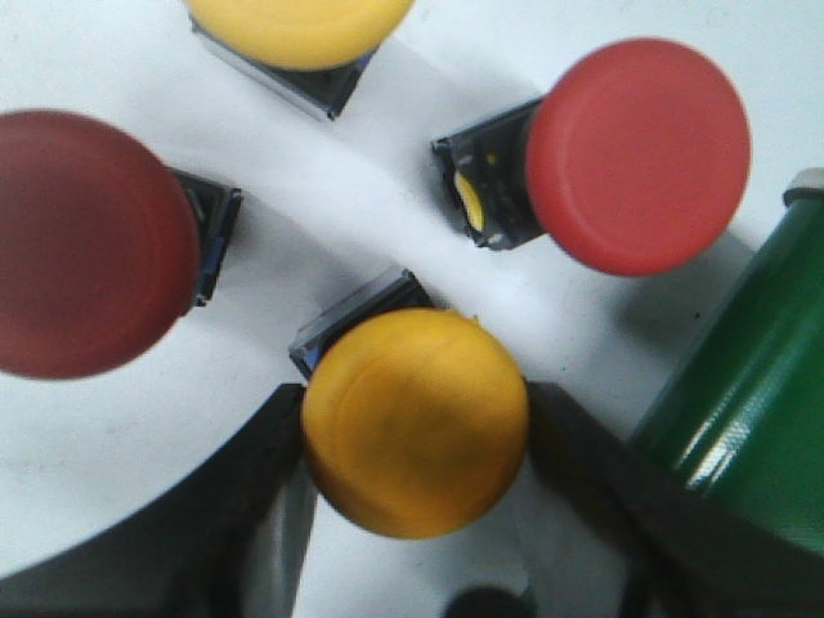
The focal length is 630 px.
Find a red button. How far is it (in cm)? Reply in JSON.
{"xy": [636, 166], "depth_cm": 10.2}
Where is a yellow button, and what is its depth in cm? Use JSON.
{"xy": [416, 408], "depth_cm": 10.3}
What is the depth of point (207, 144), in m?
0.16
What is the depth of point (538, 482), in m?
0.11
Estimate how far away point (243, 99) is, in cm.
16.0
